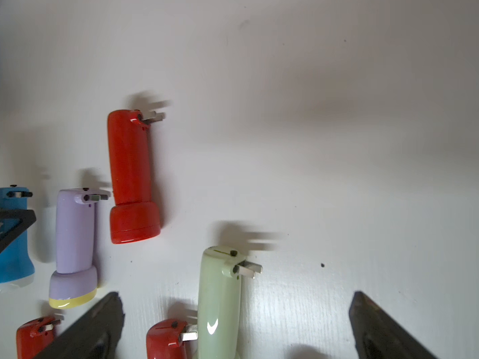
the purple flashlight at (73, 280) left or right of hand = Left.
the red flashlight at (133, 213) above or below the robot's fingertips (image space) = Above.
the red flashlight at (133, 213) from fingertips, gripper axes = 10 cm left / 3 cm down / 11 cm forward.
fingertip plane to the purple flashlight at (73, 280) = 11 cm.
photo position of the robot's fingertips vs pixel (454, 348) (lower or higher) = Higher.
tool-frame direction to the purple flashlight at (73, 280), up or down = Down.
